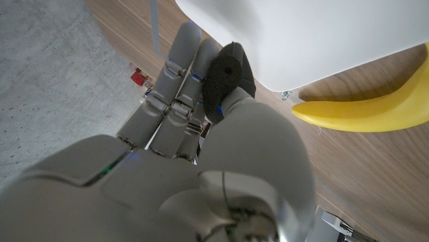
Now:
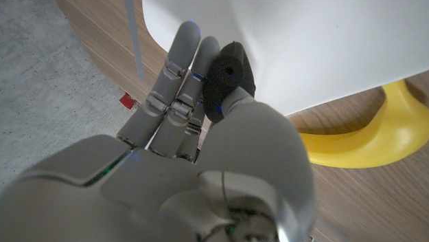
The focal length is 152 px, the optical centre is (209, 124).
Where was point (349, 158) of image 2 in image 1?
[375, 121]
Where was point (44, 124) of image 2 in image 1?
[66, 101]
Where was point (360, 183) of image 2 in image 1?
[379, 149]
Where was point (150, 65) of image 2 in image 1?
[168, 37]
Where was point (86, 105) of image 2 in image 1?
[100, 82]
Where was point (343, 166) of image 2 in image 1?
[367, 130]
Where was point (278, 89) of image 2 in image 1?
[308, 54]
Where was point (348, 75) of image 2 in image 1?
[389, 34]
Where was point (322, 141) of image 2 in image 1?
[347, 107]
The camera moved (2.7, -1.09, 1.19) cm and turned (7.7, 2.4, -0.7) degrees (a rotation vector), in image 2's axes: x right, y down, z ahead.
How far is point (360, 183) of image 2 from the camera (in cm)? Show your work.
In image 1: (379, 149)
Lens distortion: small, but non-square pixels can throw off triangulation
Depth: about 24.0 cm
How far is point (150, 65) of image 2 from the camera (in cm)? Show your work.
In image 1: (168, 37)
Lens distortion: small, but non-square pixels can throw off triangulation
Depth: about 33.0 cm
